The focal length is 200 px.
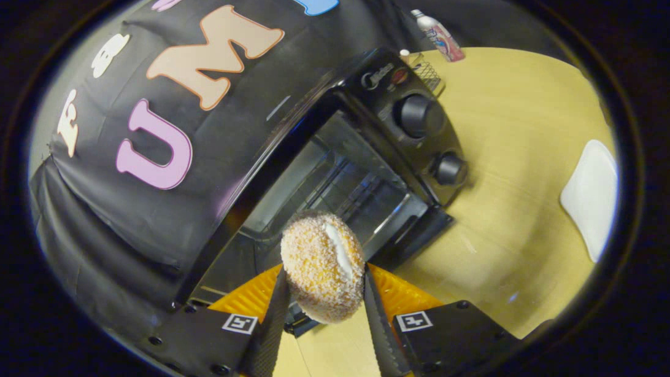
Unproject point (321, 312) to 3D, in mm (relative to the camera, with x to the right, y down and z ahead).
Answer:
(-8, 97, 112)

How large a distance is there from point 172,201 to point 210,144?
11.02 inches

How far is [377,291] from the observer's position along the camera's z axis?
9.6 centimetres

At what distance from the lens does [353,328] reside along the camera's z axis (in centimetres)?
19.3

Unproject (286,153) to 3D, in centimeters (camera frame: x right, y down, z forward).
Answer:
(-2.8, -2.3, 11.1)

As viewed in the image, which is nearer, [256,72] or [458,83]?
[458,83]

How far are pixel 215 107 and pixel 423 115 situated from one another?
57.9 centimetres

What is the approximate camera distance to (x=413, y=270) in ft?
0.676

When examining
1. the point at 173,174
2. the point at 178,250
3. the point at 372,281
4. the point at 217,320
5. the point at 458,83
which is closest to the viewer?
the point at 217,320

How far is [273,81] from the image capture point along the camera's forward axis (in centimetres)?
49.6

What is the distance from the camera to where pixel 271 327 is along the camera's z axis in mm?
68

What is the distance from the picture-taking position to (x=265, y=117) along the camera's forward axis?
544mm

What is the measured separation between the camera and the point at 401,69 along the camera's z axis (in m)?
0.109

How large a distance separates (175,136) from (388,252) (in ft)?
2.139

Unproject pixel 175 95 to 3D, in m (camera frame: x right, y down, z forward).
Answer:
(-0.467, -0.318, 0.387)

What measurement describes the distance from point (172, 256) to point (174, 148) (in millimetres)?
536

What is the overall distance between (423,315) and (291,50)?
696 millimetres

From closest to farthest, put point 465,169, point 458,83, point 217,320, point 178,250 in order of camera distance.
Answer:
1. point 217,320
2. point 465,169
3. point 458,83
4. point 178,250

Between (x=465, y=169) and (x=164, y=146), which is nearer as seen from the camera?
(x=465, y=169)

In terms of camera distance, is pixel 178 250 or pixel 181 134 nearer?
pixel 181 134

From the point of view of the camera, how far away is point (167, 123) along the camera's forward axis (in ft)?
1.373

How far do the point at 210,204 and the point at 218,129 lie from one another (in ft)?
0.967

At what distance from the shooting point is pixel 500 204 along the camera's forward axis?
16.9 centimetres
